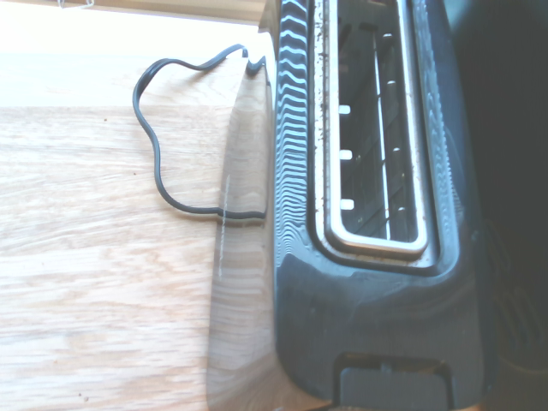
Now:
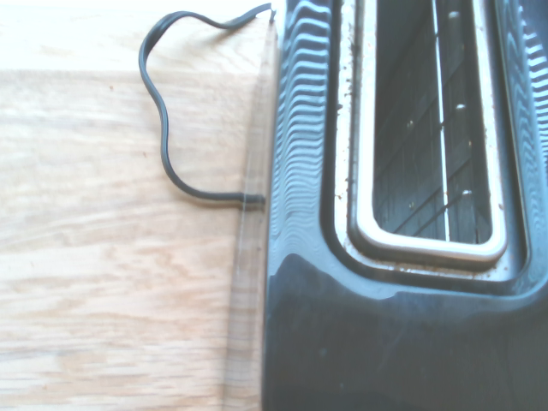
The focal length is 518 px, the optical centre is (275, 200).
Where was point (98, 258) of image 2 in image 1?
[98, 257]
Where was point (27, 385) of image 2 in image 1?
[41, 360]
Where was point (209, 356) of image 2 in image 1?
[191, 335]
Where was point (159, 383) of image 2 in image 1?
[150, 357]
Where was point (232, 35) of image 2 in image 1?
[207, 74]
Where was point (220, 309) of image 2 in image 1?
[200, 297]
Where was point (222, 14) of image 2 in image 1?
[197, 58]
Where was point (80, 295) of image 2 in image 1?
[83, 288]
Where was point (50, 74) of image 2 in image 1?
[54, 110]
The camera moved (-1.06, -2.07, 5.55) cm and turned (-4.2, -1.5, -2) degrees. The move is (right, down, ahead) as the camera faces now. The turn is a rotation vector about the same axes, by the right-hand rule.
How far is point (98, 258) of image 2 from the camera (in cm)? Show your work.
Match in image 1: (98, 257)
Lens distortion: small
Without the rotation = (98, 257) rotated by (4.2, 1.5, 2) degrees = (113, 213)
Parallax in y = 213 − 258 = -45 px
Pixels from centre = 213 − 200 = 13 px
Depth = (focal length × move down − pixels from centre × move ahead) ÷ parallax = (518 × (-2.07) − 13 × 5.55) ÷ (-45) = (-1072.26 − 72.15) ÷ (-45) = -1144.41 ÷ (-45) = 25.4 cm
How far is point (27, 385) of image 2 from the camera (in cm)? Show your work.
Match in image 1: (41, 360)
Lens distortion: small
Without the rotation = (41, 360) rotated by (4.2, 1.5, 2) degrees = (57, 310)
Parallax in y = 310 − 385 = -75 px
Pixels from centre = 310 − 200 = 110 px
Depth = (focal length × move down − pixels from centre × move ahead) ÷ parallax = (518 × (-2.07) − 110 × 5.55) ÷ (-75) = (-1072.26 − 610.5) ÷ (-75) = -1682.76 ÷ (-75) = 22.4 cm
